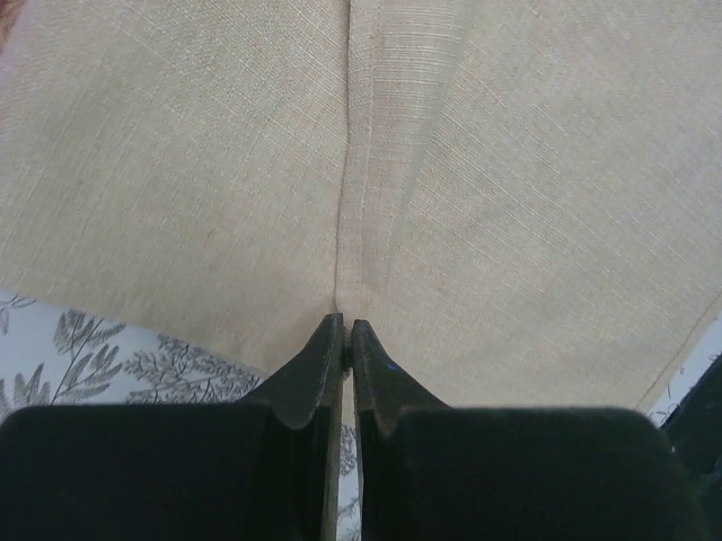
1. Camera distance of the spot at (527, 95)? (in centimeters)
17.7 cm.
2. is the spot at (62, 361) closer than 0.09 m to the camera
No.
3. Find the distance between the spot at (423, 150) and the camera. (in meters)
0.169 m.
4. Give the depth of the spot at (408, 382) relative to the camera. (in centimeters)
8.9 cm.
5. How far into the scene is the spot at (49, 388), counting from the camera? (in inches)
6.3 in.
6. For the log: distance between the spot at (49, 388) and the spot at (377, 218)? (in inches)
5.4 in.
